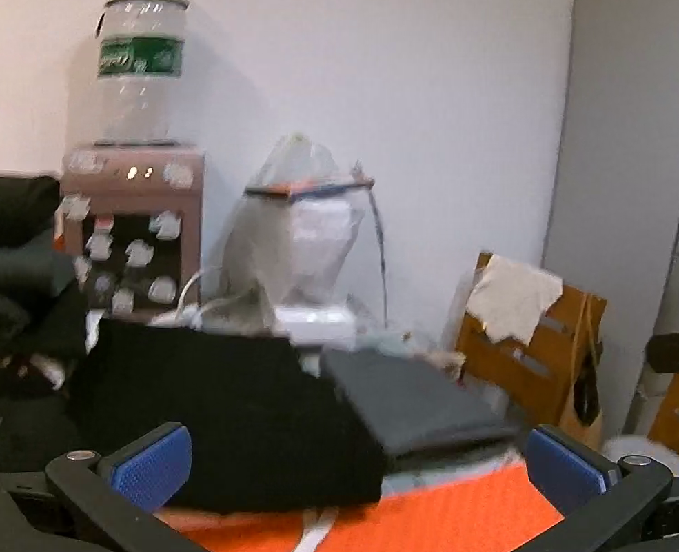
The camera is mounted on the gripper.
The camera sees the folded black garment near (245, 415) at a depth of 51 centimeters.
The image puts the spot at pixel (458, 17) at a depth of 124 centimeters.
Of the folded grey garment near (417, 401) and the orange mat near (424, 525), the one in front from the camera's view is the orange mat.
Weighing the spot at pixel (471, 132) against the spot at pixel (651, 105) for camera distance, the nearer is the spot at pixel (651, 105).
The real-world distance between the orange mat near (424, 525) and the folded grey garment near (417, 401) is approximately 22 centimeters.
Comparing the spot at pixel (444, 179) and the spot at pixel (77, 508), the more distant object is the spot at pixel (444, 179).
The distance from the camera to the spot at pixel (140, 181) is 89 centimeters.
